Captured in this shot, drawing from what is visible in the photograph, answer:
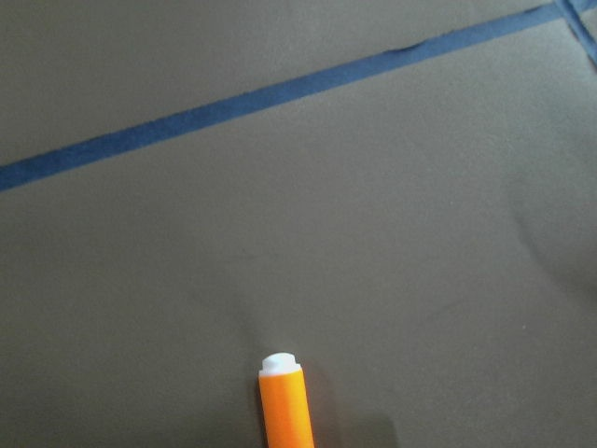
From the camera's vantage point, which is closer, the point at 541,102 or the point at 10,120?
the point at 10,120

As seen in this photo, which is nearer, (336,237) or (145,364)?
(145,364)

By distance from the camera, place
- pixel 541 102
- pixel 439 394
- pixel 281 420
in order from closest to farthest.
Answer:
1. pixel 281 420
2. pixel 439 394
3. pixel 541 102

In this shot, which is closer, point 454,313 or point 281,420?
point 281,420

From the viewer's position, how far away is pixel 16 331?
0.155 metres

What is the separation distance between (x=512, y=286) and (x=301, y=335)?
0.095m

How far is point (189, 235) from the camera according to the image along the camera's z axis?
173 millimetres

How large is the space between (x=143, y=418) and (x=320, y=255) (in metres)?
0.089

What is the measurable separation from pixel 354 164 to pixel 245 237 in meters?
0.058

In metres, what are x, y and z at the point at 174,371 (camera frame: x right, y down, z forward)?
(-0.046, 0.054, 0.160)

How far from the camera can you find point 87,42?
18.7 centimetres

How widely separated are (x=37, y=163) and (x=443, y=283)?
0.564 feet

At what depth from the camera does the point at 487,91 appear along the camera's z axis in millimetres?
212

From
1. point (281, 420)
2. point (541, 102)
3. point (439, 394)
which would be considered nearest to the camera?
point (281, 420)

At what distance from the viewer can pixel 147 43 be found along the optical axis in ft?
0.626

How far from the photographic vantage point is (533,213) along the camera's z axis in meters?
0.199

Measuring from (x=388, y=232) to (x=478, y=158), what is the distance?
59 mm

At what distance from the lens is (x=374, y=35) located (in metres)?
0.210

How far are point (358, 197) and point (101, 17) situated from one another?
5.45 inches

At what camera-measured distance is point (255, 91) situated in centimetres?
19.3

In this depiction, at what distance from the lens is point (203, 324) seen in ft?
0.544

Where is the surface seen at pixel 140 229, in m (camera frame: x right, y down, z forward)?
(-0.062, 0.001, 0.171)

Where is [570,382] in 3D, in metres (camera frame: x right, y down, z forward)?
(0.114, 0.066, 0.182)
